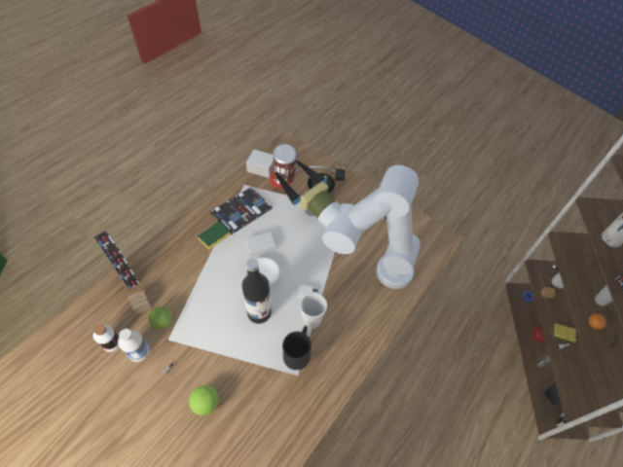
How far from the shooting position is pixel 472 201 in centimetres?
267.0

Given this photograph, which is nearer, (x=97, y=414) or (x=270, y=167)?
(x=97, y=414)

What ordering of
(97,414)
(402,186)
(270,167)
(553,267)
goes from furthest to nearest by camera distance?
(553,267) > (270,167) > (97,414) > (402,186)

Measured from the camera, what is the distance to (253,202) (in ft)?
5.40

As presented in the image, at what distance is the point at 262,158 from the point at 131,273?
0.64 metres

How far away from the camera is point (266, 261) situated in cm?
149.9

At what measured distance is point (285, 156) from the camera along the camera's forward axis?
1238mm

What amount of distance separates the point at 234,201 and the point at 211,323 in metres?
0.47

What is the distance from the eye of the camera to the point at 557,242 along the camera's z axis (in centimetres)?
191.7

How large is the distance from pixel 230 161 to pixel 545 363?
80.91 inches

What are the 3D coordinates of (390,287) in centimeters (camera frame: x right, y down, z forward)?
(26.4, 17.9, 146.9)

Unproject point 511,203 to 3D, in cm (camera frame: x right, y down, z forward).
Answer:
(122.4, -18.2, 267.3)

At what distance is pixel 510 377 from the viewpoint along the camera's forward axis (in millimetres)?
2066

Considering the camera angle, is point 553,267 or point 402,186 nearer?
point 402,186

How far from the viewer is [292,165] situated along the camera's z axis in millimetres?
1256

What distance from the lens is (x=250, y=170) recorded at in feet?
5.69

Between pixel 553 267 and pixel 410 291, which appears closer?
pixel 410 291

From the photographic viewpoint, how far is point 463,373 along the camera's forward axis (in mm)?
2071

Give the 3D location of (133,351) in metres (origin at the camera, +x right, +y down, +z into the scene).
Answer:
(-0.488, 0.326, 1.254)

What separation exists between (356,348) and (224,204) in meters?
0.70

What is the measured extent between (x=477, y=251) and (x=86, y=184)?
226.9 cm

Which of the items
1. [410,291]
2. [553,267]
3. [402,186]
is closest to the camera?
[402,186]

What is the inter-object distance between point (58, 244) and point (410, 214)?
1979 millimetres
